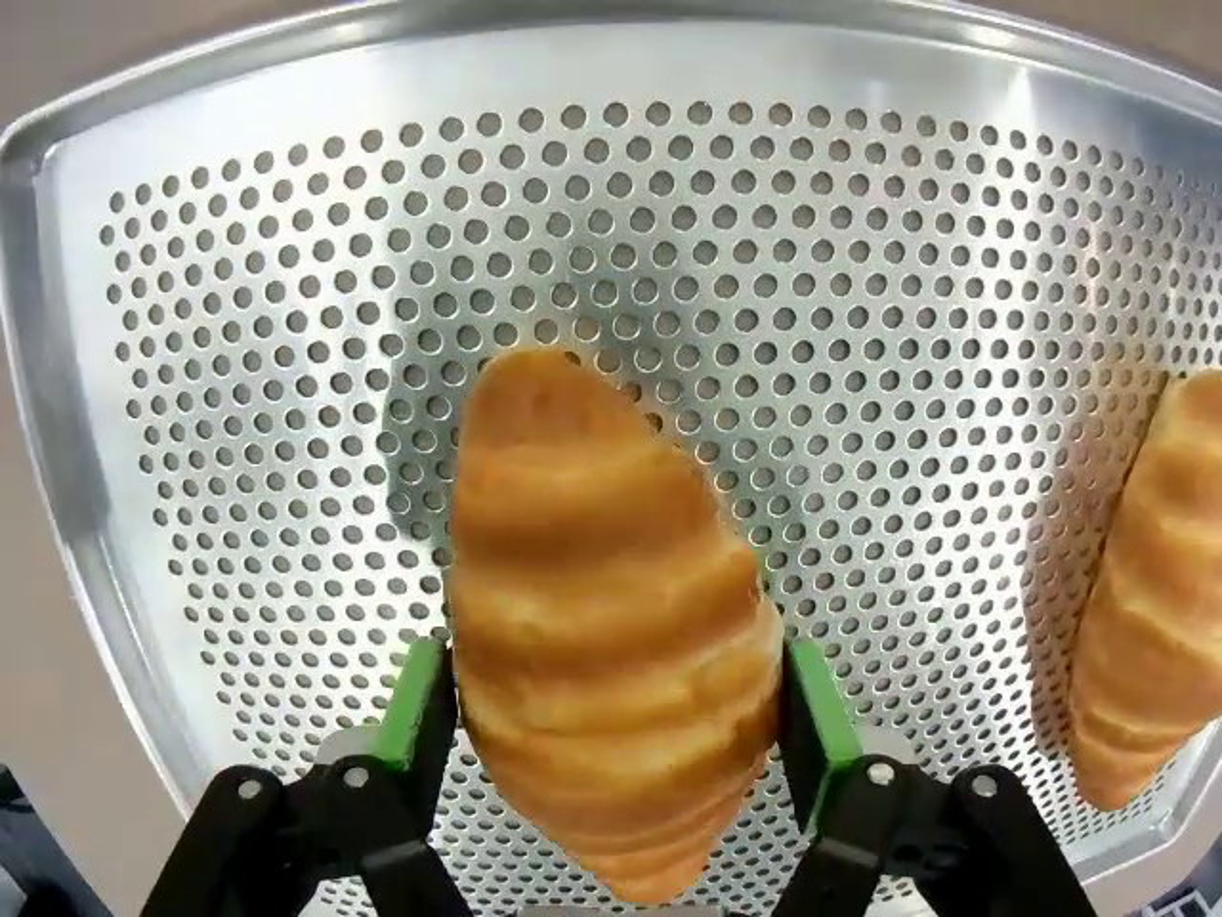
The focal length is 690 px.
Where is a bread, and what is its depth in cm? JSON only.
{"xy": [617, 631], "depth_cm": 11.4}
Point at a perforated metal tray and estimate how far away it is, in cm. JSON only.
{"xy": [892, 249], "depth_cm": 13.2}
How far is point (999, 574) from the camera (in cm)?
16.2
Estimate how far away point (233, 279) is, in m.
0.13
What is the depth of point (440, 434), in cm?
14.2
